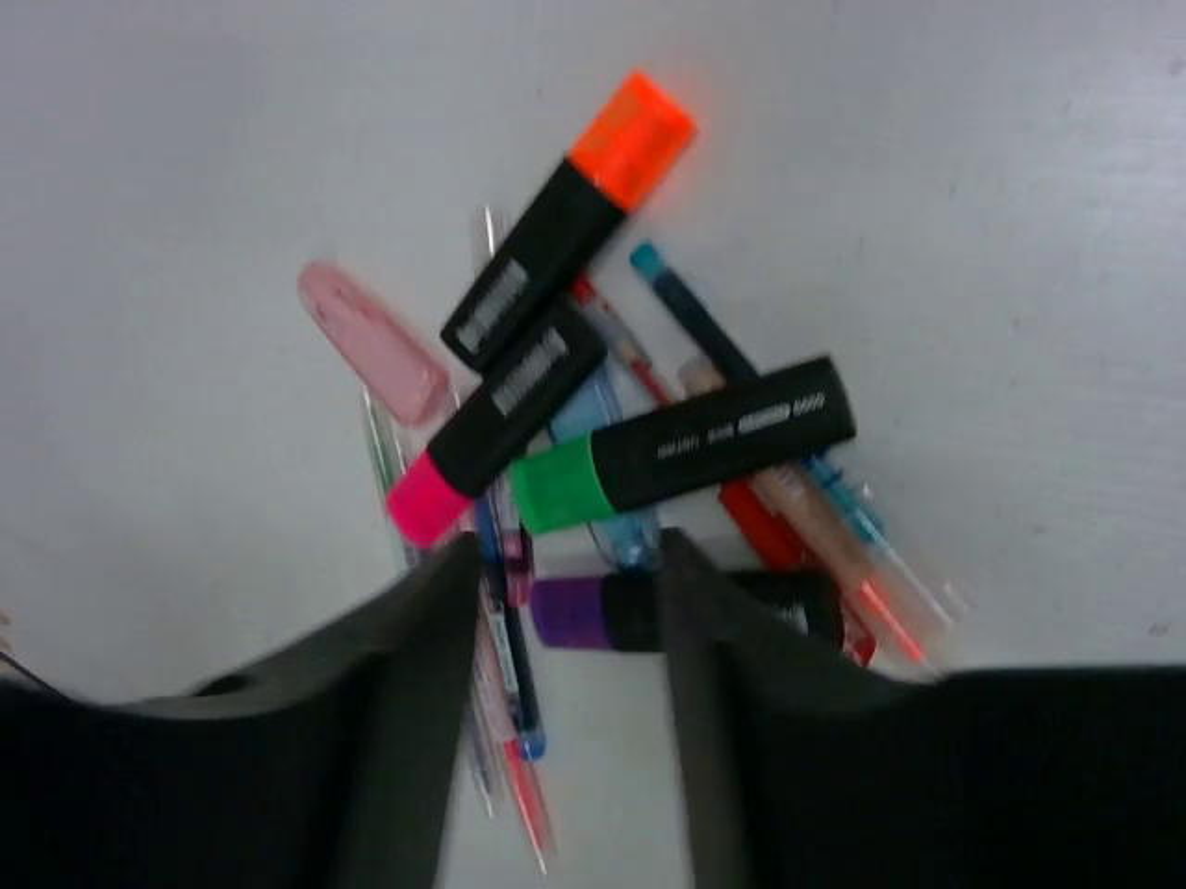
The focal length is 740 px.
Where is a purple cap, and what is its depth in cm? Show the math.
Location: (566, 602)
Endpoints: (569, 579), (572, 647)
Size in pixels = sqrt((572 - 569)**2 + (647 - 579)**2) = 68 px
True size ~ 2.3 cm
Depth = focal length * true size / size in pixels = 740 * 2.3 / 68 = 25.0 cm
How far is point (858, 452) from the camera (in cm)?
20.9
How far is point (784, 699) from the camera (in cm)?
6.6
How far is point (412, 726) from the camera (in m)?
0.087
